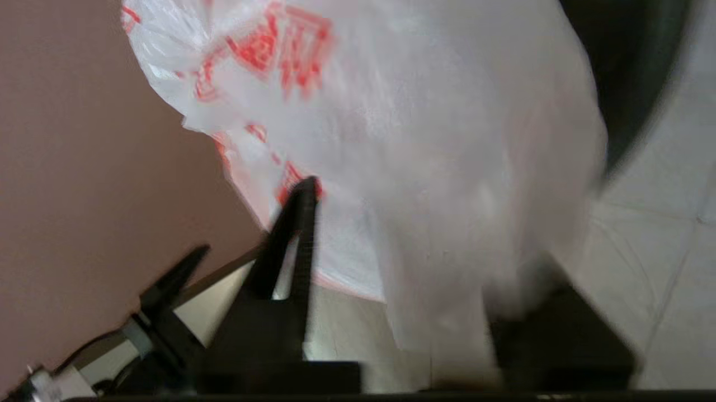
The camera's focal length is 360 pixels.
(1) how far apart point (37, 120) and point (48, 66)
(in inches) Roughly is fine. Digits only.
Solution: 3
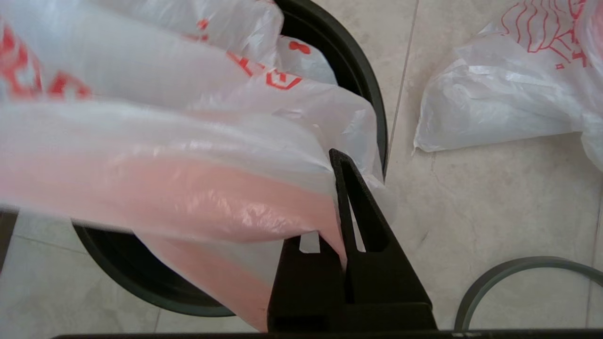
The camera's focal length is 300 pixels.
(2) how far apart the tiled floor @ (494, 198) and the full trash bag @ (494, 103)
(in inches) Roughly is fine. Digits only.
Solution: 6
